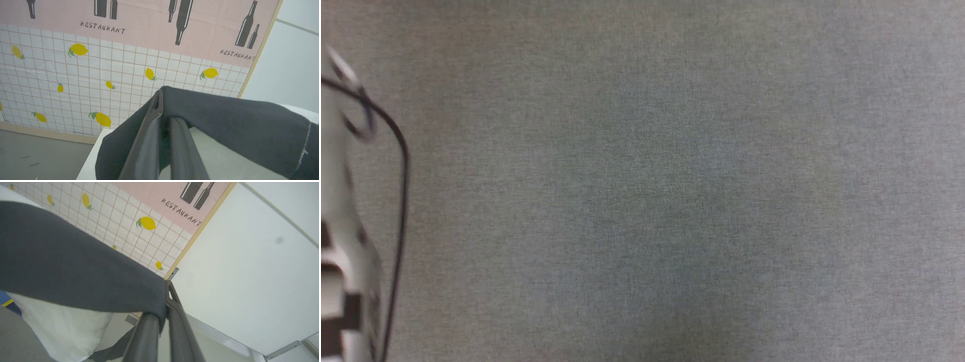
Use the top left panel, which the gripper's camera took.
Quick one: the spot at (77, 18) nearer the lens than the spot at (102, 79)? Yes.
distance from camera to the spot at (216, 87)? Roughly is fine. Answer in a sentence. The distance between the camera and the spot at (216, 87) comes out to 25 inches.
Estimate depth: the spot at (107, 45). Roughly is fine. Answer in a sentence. The spot at (107, 45) lies at roughly 20 inches from the camera.
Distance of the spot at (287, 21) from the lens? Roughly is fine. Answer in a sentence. The distance between the lens and the spot at (287, 21) is 23 inches.
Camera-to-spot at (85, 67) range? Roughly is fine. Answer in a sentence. The spot at (85, 67) is at a depth of 22 inches.
